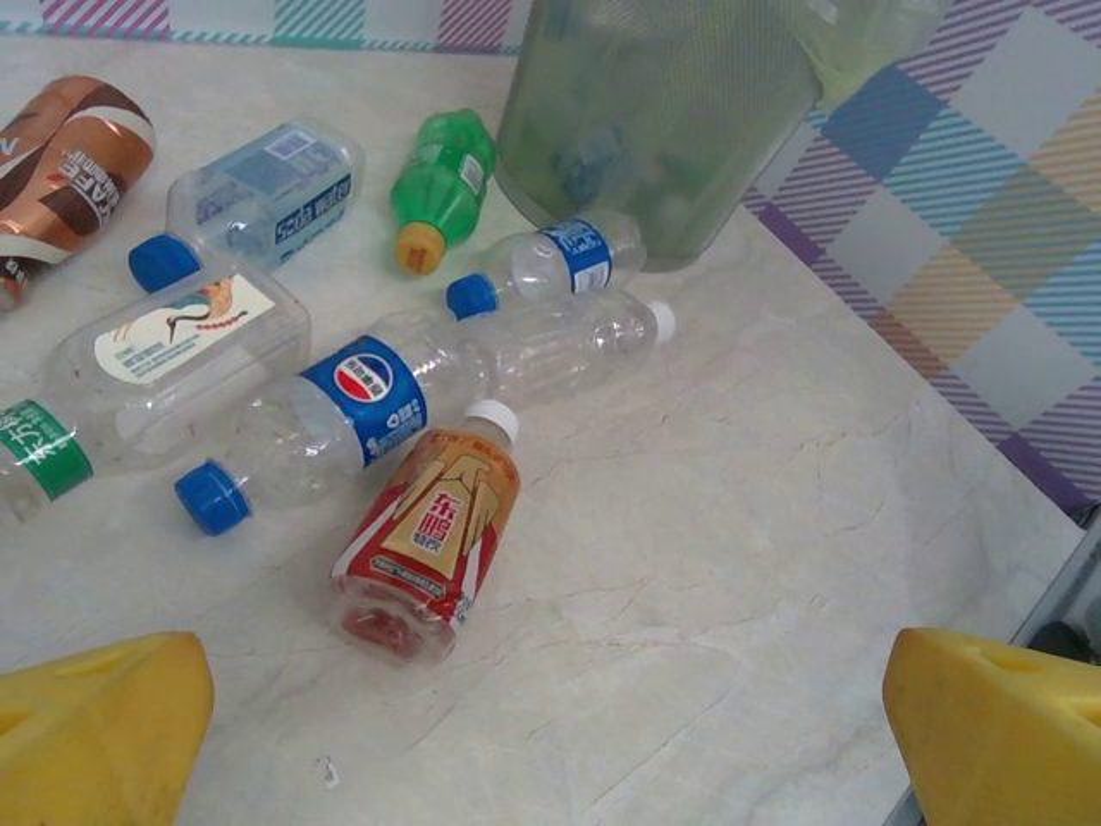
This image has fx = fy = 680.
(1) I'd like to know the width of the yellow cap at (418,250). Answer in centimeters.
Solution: about 3.0 centimeters
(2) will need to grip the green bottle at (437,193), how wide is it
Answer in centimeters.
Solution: about 5.6 centimeters
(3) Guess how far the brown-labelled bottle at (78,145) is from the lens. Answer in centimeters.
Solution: about 34.6 centimeters
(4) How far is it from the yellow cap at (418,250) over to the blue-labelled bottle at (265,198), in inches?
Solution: about 3.6 inches
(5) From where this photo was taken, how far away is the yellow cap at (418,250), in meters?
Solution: about 0.419 meters
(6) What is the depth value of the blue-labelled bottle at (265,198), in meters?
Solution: about 0.374 meters
